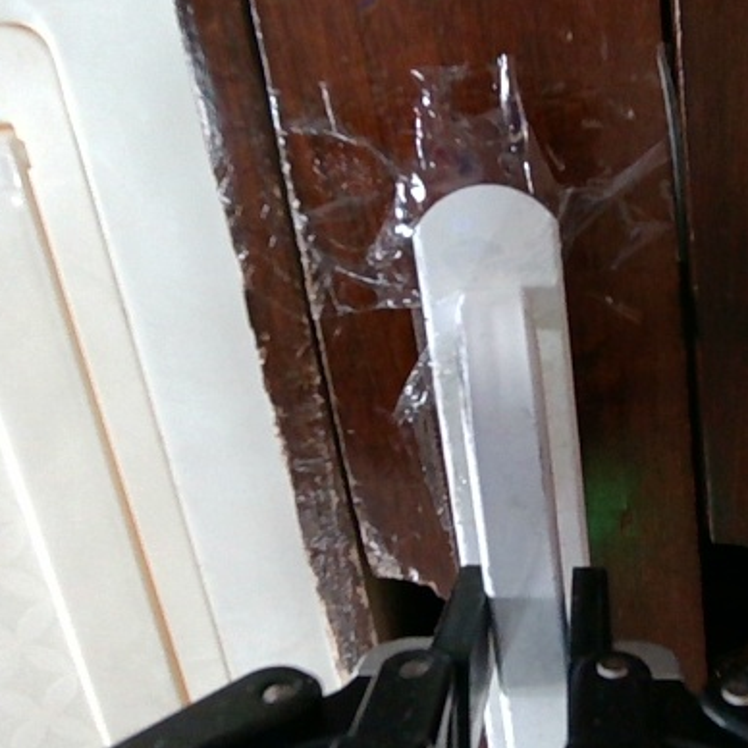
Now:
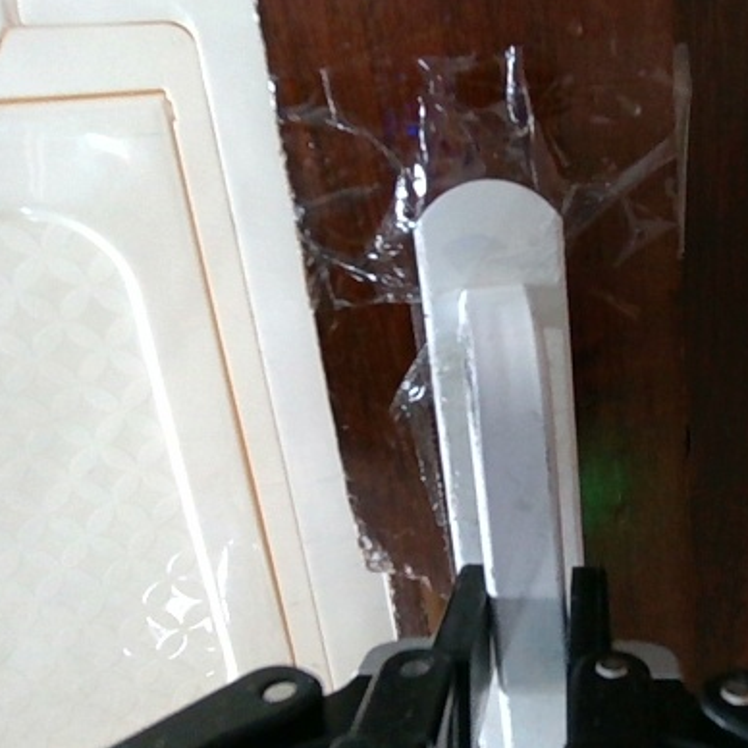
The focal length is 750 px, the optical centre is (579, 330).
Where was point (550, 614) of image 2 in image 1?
moved
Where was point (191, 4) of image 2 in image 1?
out of view
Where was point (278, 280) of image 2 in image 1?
[194, 389]
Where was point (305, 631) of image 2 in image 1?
out of view
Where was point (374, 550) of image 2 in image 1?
moved
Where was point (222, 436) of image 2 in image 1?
[130, 599]
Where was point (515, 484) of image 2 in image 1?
moved
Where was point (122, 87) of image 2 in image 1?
out of view
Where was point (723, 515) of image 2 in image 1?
out of view
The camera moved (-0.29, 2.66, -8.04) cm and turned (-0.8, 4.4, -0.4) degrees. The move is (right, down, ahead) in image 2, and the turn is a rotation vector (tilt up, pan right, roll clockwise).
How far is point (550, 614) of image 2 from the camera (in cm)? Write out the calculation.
Same point in image 1: it moved, so can't triangulate
Estimated depth ≈ 14.3 cm
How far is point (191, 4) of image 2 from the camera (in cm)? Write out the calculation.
Same point in image 1: out of view, so can't triangulate
Estimated depth ≈ 21.7 cm
